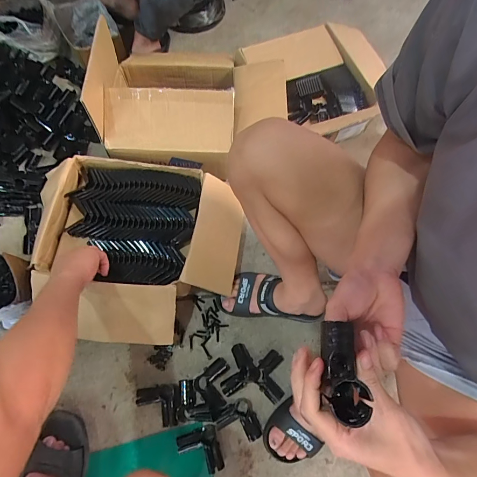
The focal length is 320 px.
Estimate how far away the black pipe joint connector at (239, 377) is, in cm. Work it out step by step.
Opposite edges: (220, 387), (257, 366)
Physical span ~ 9.3 cm
Span in pixels = sqrt((257 - 220)**2 + (387 - 366)**2) = 43 px
Depth = focal length * physical span / span in pixels = 320 * 9.3 / 43 = 69.2 cm
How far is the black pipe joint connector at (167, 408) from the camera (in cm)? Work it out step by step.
Opposite edges: (135, 402), (179, 402)
Physical span ~ 9.5 cm
Span in pixels = 179 - 135 = 44 px
Depth = focal length * physical span / span in pixels = 320 * 9.5 / 44 = 69.1 cm
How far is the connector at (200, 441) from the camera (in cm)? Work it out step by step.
Opposite edges: (200, 426), (213, 475)
Physical span ~ 10.4 cm
Span in pixels = sqrt((213 - 200)**2 + (475 - 426)**2) = 51 px
Depth = focal length * physical span / span in pixels = 320 * 10.4 / 51 = 65.3 cm
